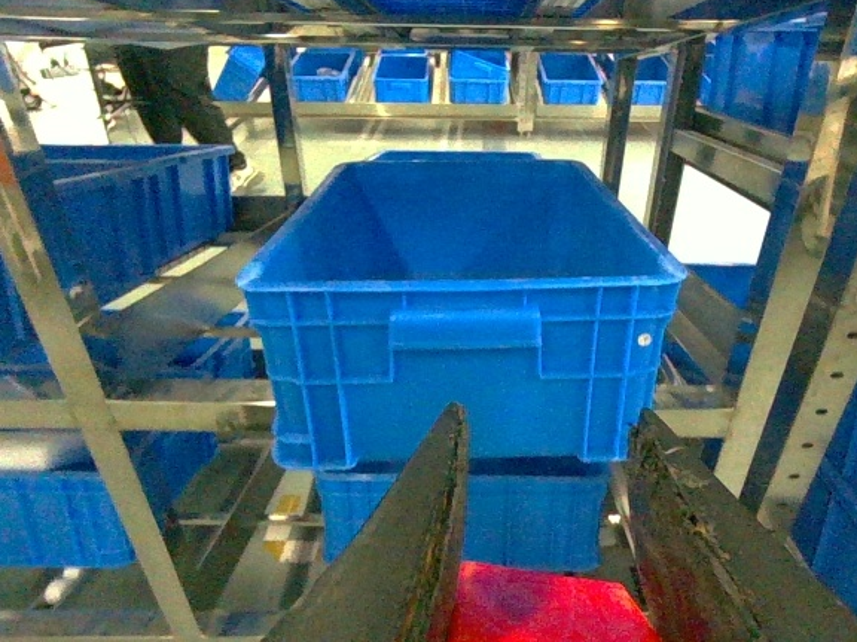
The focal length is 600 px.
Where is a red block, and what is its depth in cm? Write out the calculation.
Location: (536, 604)
Edge pixels: (456, 601), (634, 601)
Size in the image = 634 - 456 = 178 px
Physical size: about 2.6 cm
Distance from the camera = focal length * physical size / size in the image = 600 * 2.6 / 178 = 8.8 cm
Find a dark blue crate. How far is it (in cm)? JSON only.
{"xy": [463, 315], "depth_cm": 41.1}
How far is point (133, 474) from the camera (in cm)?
63.7
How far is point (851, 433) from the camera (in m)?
0.720
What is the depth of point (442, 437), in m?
0.087
